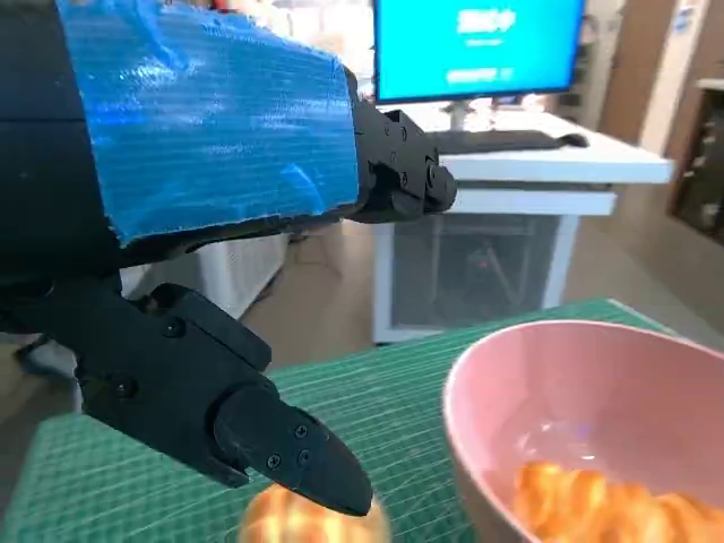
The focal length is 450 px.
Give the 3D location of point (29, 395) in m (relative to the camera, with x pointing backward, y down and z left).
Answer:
(-1.344, 0.371, 1.013)

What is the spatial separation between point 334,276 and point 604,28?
12.359 feet

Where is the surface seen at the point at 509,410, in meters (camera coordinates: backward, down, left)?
(-0.287, 0.088, -0.097)

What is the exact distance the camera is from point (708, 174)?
98.85 inches

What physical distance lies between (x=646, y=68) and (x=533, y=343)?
418.4 centimetres

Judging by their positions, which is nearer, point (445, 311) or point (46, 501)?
point (46, 501)

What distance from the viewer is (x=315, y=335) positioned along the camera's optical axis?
1.64 meters

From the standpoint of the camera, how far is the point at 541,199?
1.05 m

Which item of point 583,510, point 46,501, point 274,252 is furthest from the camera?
point 274,252

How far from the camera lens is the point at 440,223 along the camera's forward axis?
4.545 ft

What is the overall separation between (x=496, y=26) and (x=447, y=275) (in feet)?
2.39

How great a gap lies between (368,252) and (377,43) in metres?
1.38

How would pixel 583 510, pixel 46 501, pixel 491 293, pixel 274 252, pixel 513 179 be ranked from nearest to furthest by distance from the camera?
1. pixel 583 510
2. pixel 46 501
3. pixel 513 179
4. pixel 491 293
5. pixel 274 252

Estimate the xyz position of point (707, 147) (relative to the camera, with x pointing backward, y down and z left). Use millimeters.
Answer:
(-2525, -729, -1994)

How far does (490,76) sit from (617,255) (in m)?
1.61

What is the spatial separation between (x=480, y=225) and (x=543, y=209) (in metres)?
0.31

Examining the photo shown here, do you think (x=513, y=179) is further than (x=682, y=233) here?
No

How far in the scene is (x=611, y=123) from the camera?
3.93 metres

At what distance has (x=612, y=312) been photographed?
492 millimetres

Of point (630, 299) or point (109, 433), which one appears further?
point (630, 299)

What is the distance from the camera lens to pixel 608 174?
3.282 ft

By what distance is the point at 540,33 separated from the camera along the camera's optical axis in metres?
1.17

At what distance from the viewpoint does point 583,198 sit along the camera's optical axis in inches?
40.88
